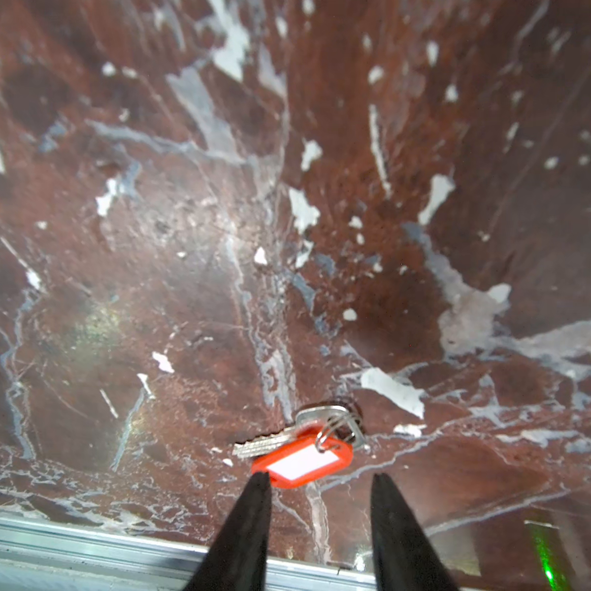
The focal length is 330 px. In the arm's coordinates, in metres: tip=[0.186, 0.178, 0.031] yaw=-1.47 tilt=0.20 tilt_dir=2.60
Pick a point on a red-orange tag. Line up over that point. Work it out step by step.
Red-orange tag: pixel (297, 464)
Where the gripper would land: (321, 412)
Error right in the picture ≈ -0.008 m
Error up in the picture ≈ -0.027 m
Picture right, in the arm's axes = (cos(yaw), sin(yaw)) = (cos(-1.47), sin(-1.47)) = (0.101, -0.995)
Picture up, in the arm's axes = (-sin(yaw), cos(yaw)) = (0.995, 0.101)
Move = error right · picture right + error up · picture up = -0.008 · (0.101, -0.995) + (-0.027) · (0.995, 0.101) = (-0.028, 0.005) m
New position = tip + move = (0.186, 0.178) + (-0.028, 0.005) = (0.158, 0.183) m
Length of the move = √((-0.028)² + 0.005²) = 0.028 m
Lined up to begin with (within 0.02 m)? 0.028 ≥ 0.02, so no
